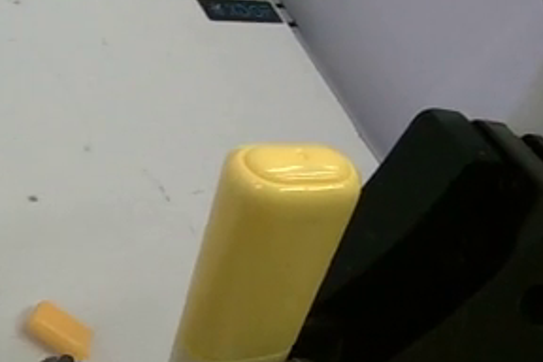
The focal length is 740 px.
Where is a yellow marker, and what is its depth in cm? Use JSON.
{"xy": [283, 204], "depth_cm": 11.3}
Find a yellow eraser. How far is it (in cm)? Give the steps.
Location: (57, 330)
Edges: (30, 312), (89, 350)
Span in pixels = √((89 − 30)² + (350 − 312)²) = 70 px
Physical span ≈ 4.4 cm
Distance from the camera = focal length × physical span ÷ span in pixels = 740 × 4.4 ÷ 70 = 46.5 cm
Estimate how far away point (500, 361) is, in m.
0.132
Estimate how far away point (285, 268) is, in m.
0.122
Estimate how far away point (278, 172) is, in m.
0.113
